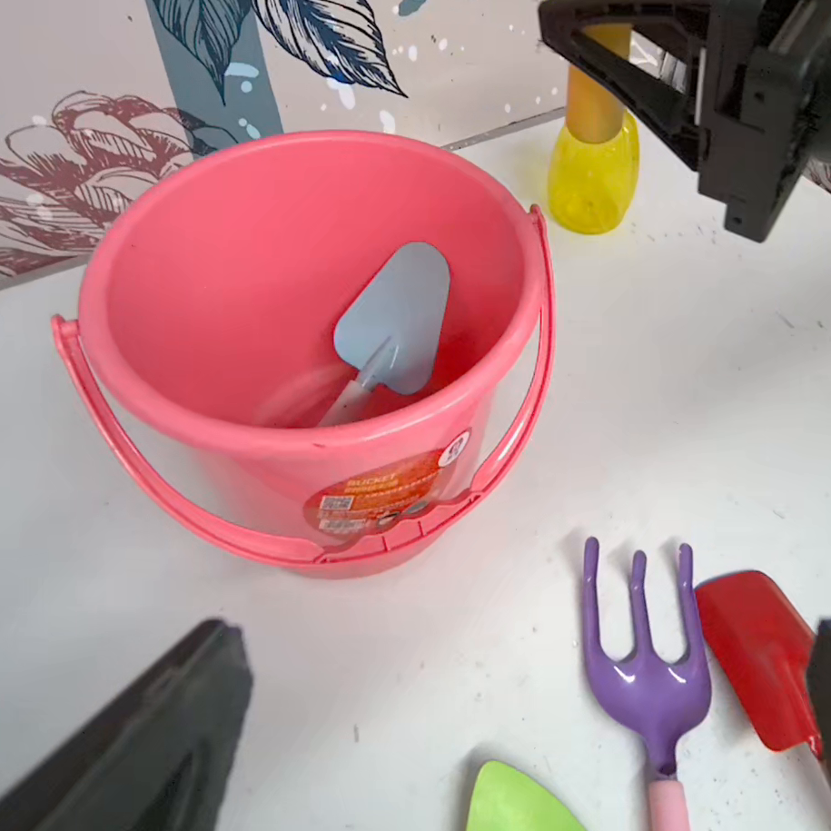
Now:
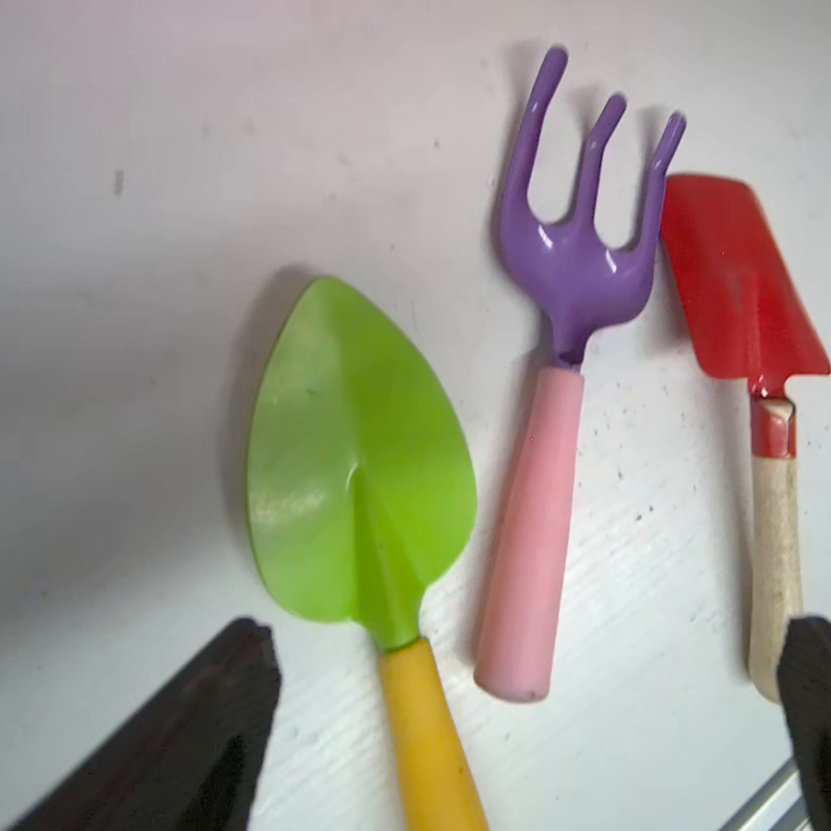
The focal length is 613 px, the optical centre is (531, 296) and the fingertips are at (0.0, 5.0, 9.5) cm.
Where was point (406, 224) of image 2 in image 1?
[529, 697]
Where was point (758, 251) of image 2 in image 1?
[780, 625]
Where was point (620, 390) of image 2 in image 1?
[718, 784]
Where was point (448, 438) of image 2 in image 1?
out of view
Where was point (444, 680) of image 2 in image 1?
out of view
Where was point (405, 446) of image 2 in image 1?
out of view
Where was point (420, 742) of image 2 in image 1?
out of view
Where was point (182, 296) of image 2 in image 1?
[404, 809]
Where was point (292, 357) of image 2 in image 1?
out of view
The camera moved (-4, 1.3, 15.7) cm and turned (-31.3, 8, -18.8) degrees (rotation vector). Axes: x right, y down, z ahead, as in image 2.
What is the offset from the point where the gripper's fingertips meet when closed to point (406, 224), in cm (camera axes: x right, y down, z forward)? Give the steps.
In image 1: (529, 697)
Lens distortion: small, but non-square pixels can throw off triangulation
Depth by eye ≈ 23.0 cm
Right of the camera ≈ -4.7 cm
Down from the camera ≈ -2.5 cm
From the fingertips = (right, down, depth) − fingertips = (-4.7, -2.5, 23.0) − (0.0, 5.0, 9.5) = (-4.7, -7.5, 13.5) cm
Is that point where the fingertips would close? no
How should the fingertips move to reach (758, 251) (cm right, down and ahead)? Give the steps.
In image 1: (780, 625)
Lens distortion: small, but non-square pixels can throw off triangulation
Depth by eye ≈ 26.8 cm
Right of the camera = (x − centre x) × depth ÷ focal length = (758 − 531) × 26.8 ÷ 613 = 9.9 cm
Down from the camera = (y − centre y) × depth ÷ focal length = (251 − 296) × 26.8 ÷ 613 = -2.0 cm
From the fingertips = (right, down, depth) − fingertips = (9.9, -2.0, 26.8) − (0.0, 5.0, 9.5) = (9.9, -7.0, 17.3) cm
Is that point where the fingertips would close? no
